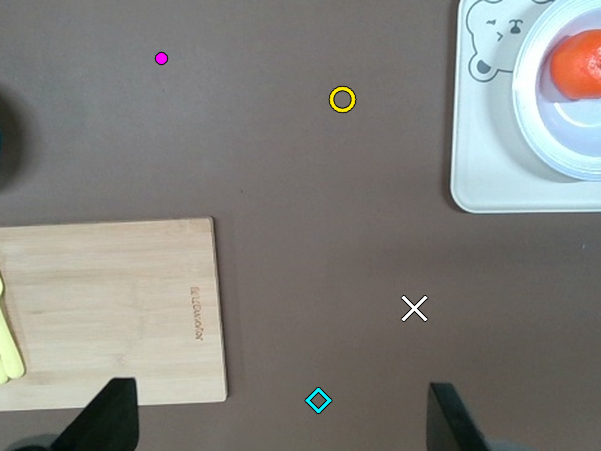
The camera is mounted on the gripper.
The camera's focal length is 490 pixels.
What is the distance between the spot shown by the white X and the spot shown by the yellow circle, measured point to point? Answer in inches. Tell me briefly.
Best guess: 10.7 inches.

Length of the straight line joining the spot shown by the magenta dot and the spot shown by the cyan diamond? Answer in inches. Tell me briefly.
My estimate is 18.3 inches.

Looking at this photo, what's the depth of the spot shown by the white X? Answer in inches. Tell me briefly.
About 24.4 inches from the camera.

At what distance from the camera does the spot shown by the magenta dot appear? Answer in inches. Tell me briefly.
The spot shown by the magenta dot sits about 22.1 inches away.

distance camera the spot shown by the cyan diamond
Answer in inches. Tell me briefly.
About 25.4 inches from the camera.

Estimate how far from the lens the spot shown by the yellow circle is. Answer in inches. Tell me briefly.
It's 22.5 inches away.

